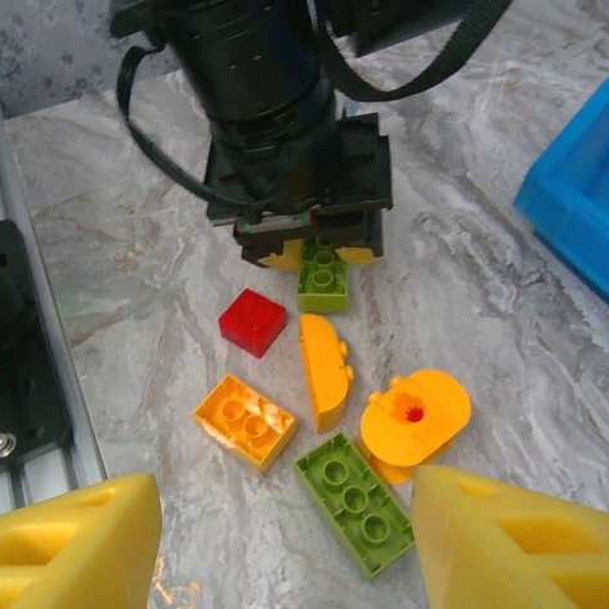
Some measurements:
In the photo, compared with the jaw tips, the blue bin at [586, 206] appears higher.
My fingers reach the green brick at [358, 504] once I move 3.9 cm to the right, 12.3 cm down and 11.0 cm forward.
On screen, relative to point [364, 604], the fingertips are higher.
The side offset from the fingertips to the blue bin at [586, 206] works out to 19.3 cm to the right.
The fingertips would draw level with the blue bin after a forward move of 23.5 cm.
